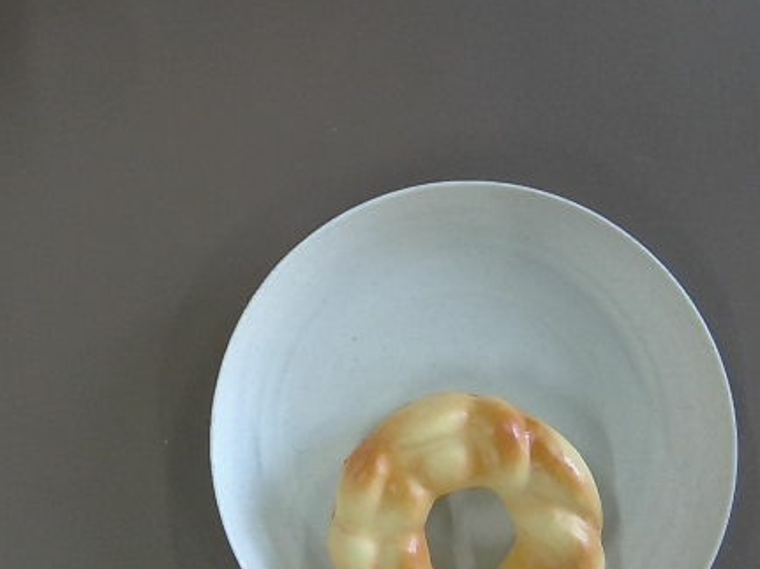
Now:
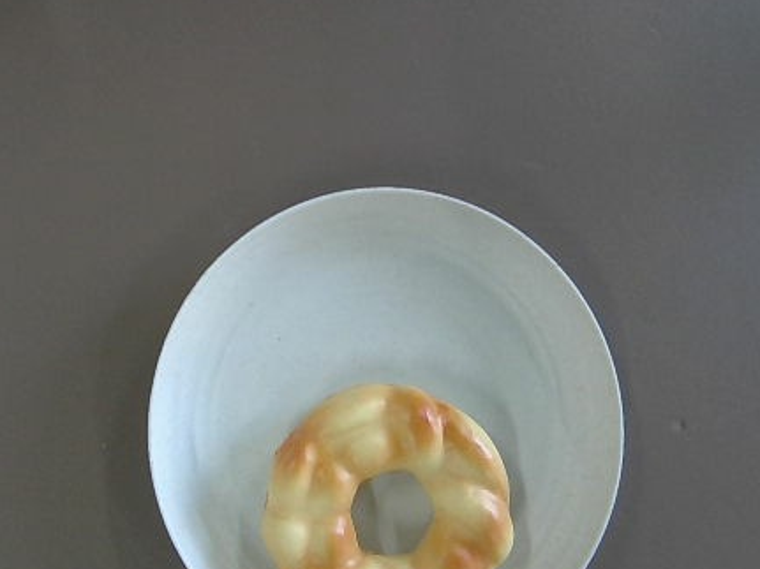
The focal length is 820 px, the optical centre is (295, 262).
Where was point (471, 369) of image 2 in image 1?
[564, 380]
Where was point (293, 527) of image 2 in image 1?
[361, 543]
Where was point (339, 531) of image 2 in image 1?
[411, 550]
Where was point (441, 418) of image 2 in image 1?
[529, 434]
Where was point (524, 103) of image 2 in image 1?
[634, 87]
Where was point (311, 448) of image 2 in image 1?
[383, 459]
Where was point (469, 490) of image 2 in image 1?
[557, 515]
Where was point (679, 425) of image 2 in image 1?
out of view
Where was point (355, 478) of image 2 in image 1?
[430, 494]
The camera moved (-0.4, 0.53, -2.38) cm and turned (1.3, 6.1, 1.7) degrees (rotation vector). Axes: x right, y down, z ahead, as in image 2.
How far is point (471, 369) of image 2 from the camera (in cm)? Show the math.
Match in image 1: (564, 380)
Lens distortion: small
With the camera's turn undone = (564, 380) rotated by (-1.3, -6.1, -1.7) degrees = (474, 389)
Parallax in y = 389 − 369 = 20 px
Pixels from centre = 389 − 262 = 127 px
Depth = (focal length × move down − pixels from centre × move ahead) ÷ parallax = (820 × 0.53 − 127 × (-2.38)) ÷ 20 = (434.6 − (-302.26)) ÷ 20 = 736.86 ÷ 20 = 36.8 cm
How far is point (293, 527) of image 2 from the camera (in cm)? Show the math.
Match in image 1: (361, 543)
Lens distortion: small
With the camera's turn undone = (361, 543) rotated by (-1.3, -6.1, -1.7) degrees = (282, 562)
Parallax in y = 562 − 527 = 35 px
Pixels from centre = 562 − 262 = 300 px
Depth = (focal length × move down − pixels from centre × move ahead) ÷ parallax = (820 × 0.53 − 300 × (-2.38)) ÷ 35 = (434.6 − (-714)) ÷ 35 = 1148.6 ÷ 35 = 32.8 cm
